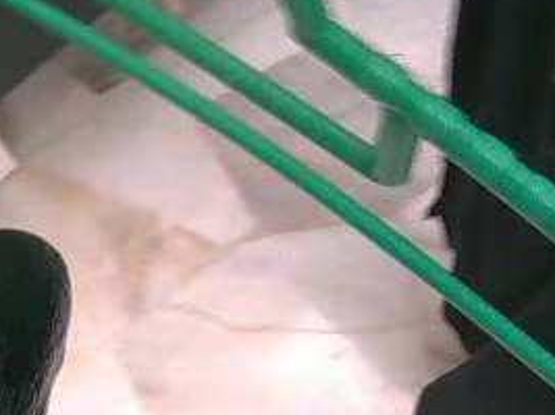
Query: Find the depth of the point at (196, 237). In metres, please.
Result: approx. 0.942 m
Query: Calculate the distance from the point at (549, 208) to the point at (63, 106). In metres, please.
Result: approx. 0.986 m
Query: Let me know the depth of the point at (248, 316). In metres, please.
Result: approx. 0.893 m
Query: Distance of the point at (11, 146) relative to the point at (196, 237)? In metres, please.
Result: approx. 0.276 m
